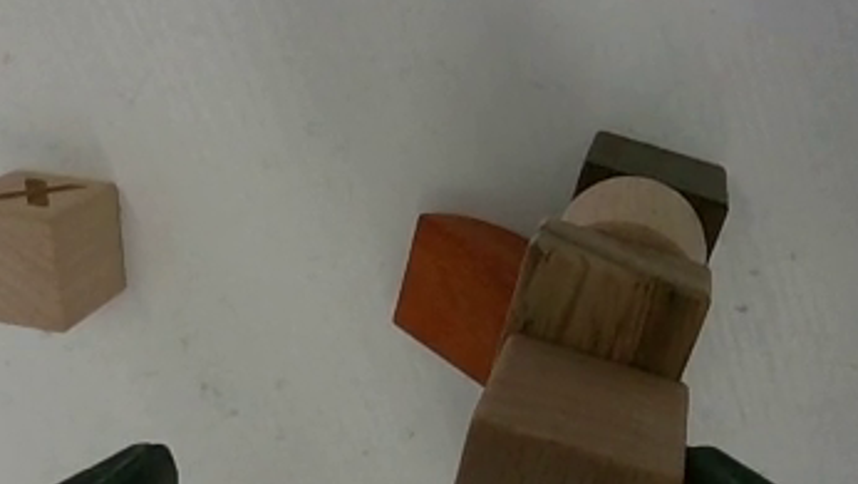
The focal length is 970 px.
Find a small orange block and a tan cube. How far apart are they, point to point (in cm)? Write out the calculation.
Small orange block: pixel (464, 261), depth ≈ 21.8 cm
Tan cube: pixel (30, 237), depth ≈ 22.5 cm
Difference in the image plane ≈ 10.2 cm
Depth difference = 22.5 − 21.8 = 0.7 cm
Distance = √(difference in the image plane² + depth difference²) = √(10.2² + 0.7²) = 10.2 cm
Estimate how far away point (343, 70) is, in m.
0.225
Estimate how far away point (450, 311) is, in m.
0.223
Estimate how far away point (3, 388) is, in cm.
28.4
